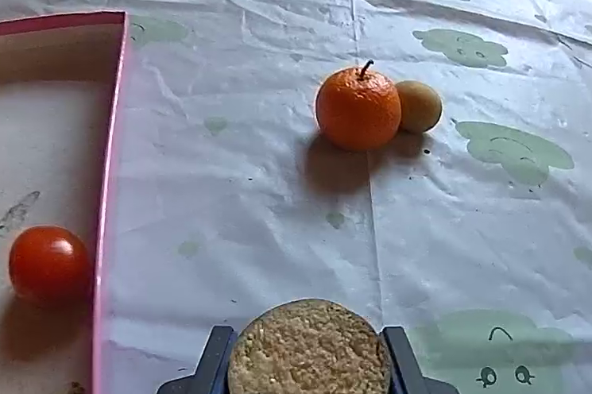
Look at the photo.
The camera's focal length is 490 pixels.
the large orange at (358, 105) physical width ... 3.6 centimeters.
nearer item, the tan round fruit at (420, 101) vs the red tomato at (49, 266) ... The red tomato.
the large orange at (358, 105) z distance from camera ... 20.1 centimeters.
